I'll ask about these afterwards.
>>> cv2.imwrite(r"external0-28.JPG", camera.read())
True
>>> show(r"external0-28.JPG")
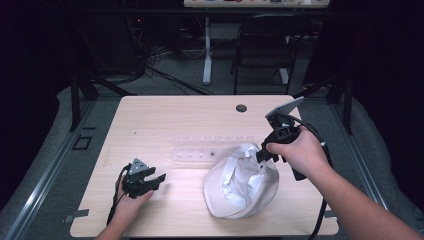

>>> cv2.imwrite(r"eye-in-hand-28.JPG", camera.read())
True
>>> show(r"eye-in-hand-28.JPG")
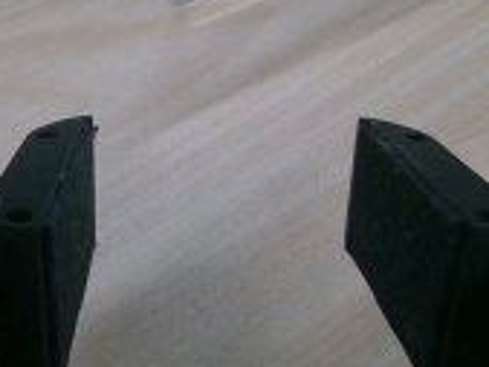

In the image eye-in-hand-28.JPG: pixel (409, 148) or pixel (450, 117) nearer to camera pixel (409, 148)
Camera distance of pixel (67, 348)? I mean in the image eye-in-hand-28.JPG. around 8.2 centimetres
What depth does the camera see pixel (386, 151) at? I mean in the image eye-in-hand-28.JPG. around 9.4 centimetres
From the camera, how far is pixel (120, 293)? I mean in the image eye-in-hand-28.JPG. around 12.5 centimetres
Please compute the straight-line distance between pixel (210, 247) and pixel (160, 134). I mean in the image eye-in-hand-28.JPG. around 3.0 centimetres
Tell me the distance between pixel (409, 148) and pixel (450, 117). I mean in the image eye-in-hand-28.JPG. around 7.3 centimetres
